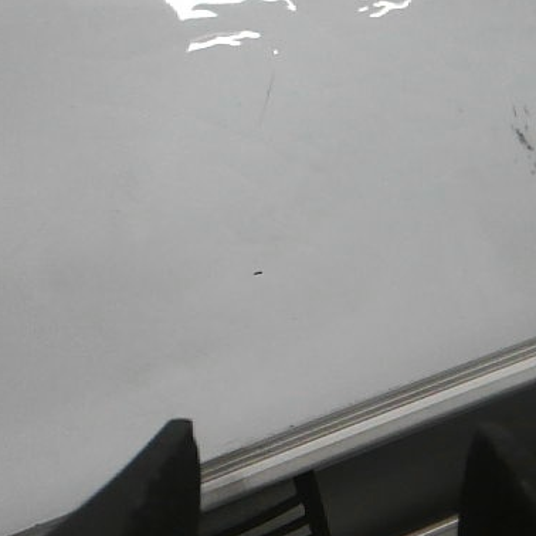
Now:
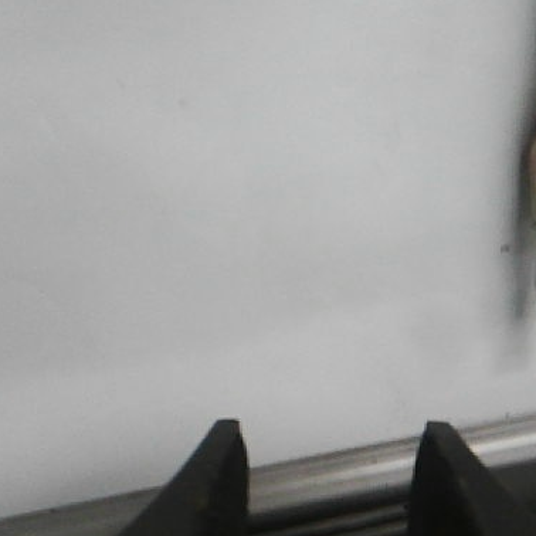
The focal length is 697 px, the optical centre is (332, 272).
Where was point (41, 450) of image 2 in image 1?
out of view
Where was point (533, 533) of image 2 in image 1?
on the gripper
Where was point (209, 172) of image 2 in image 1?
out of view
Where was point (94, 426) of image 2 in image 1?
out of view
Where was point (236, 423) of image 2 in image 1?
on the gripper
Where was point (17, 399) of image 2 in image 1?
out of view
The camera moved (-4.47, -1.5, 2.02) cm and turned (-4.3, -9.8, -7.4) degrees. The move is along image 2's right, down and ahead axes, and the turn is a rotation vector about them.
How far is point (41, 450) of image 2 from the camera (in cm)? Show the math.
In image 1: out of view, so can't triangulate
Estimated depth ≈ 25.3 cm
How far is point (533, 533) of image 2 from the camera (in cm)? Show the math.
In image 1: it moves with the camera, so can't triangulate
Estimated depth ≈ 8.1 cm
